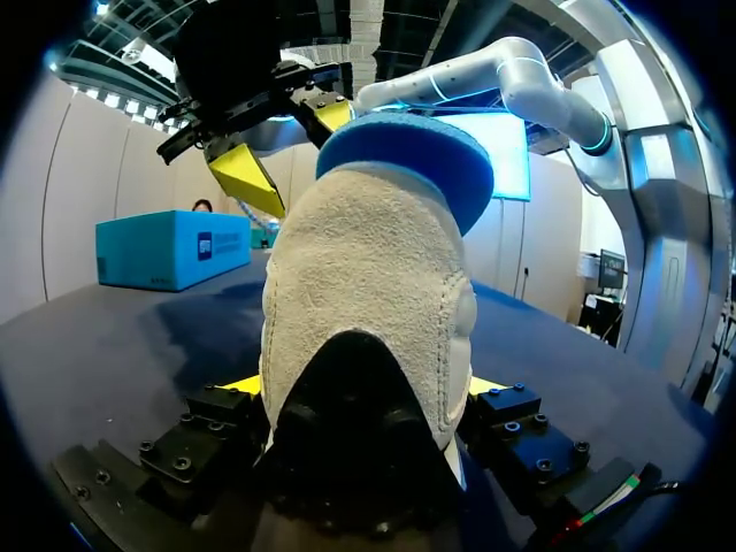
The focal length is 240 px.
**depth from camera for pixel (516, 212)
A) 1.0 metres
B) 8.2 metres
C) 2.0 metres
D) 4.0 metres**
C

**depth from camera for pixel (274, 199)
No need to be exact.**
0.1 metres

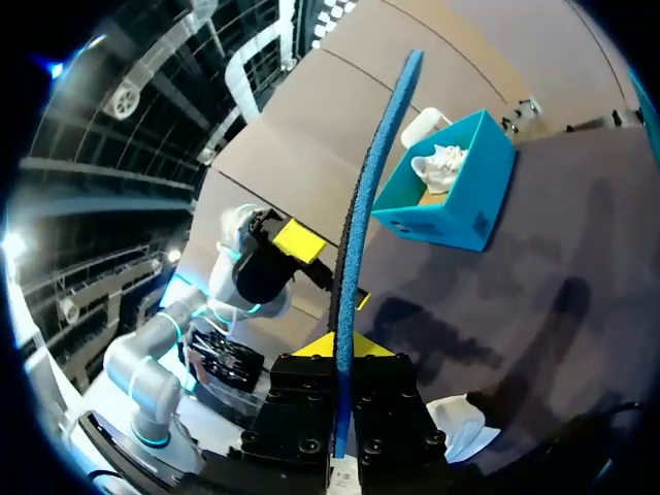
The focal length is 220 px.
**depth from camera for pixel (215, 122)
A) 2.5 metres
B) 4.4 metres
C) 7.8 metres**
B

**depth from camera for pixel (339, 71)
A) 0.8 metres
B) 1.4 metres
C) 0.4 metres
D) 0.3 metres**
B

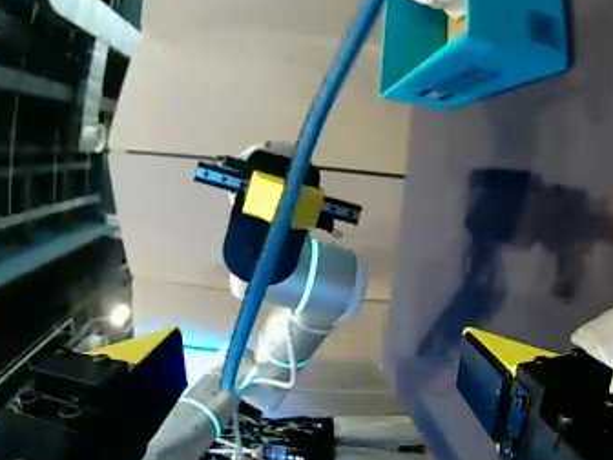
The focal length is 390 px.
**depth from camera for pixel (398, 121)
A) 2.8 metres
B) 1.7 metres
C) 1.0 metres**
B

**depth from camera for pixel (387, 223)
A) 3.3 metres
B) 1.0 metres
C) 0.5 metres
D) 1.8 metres**
D

